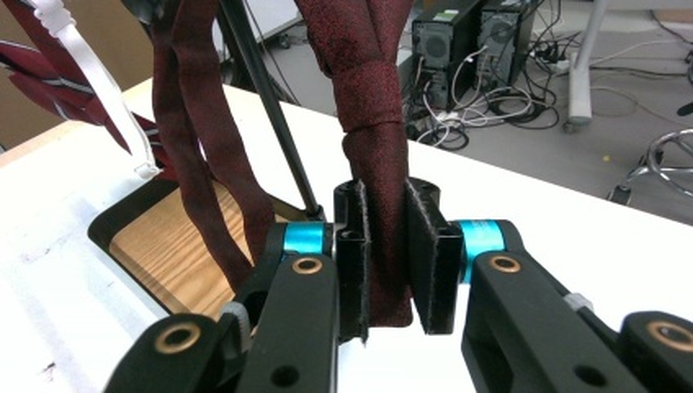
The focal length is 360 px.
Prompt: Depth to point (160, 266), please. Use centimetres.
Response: roughly 25.1 centimetres

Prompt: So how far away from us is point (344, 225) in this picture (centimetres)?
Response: roughly 8.6 centimetres

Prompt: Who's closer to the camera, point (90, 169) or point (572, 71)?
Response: point (90, 169)

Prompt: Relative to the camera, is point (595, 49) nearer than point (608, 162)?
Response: no

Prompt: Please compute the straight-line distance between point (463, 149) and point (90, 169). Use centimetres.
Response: roughly 118.9 centimetres

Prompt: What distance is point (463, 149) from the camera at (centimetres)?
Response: roughly 131.8 centimetres

